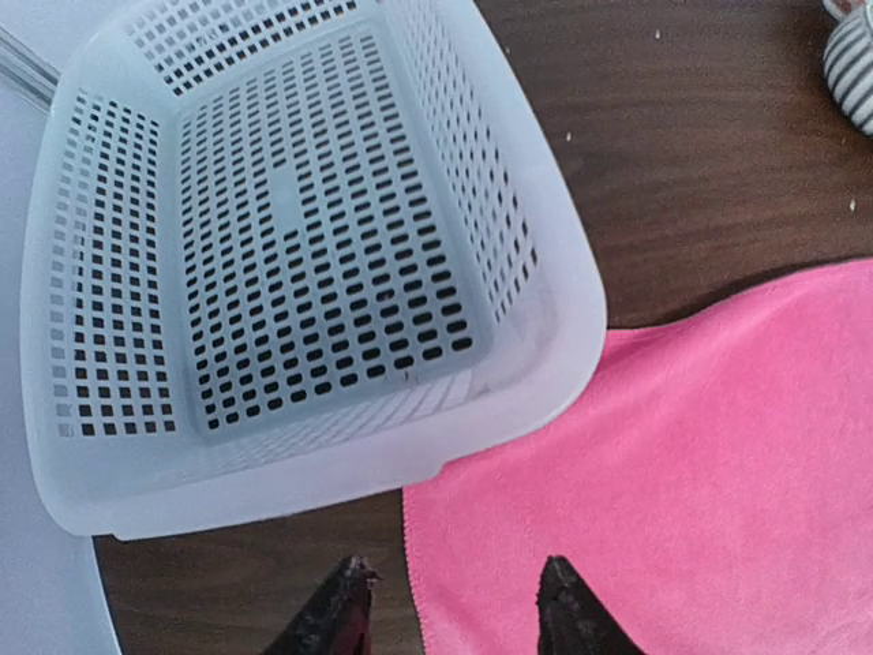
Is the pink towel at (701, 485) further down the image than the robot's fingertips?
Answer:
No.
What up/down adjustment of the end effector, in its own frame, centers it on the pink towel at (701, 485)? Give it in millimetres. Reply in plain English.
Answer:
Move the gripper 66 millimeters down.
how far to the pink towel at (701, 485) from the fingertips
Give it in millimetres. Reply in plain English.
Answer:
The fingertips are 174 millimeters from the pink towel.
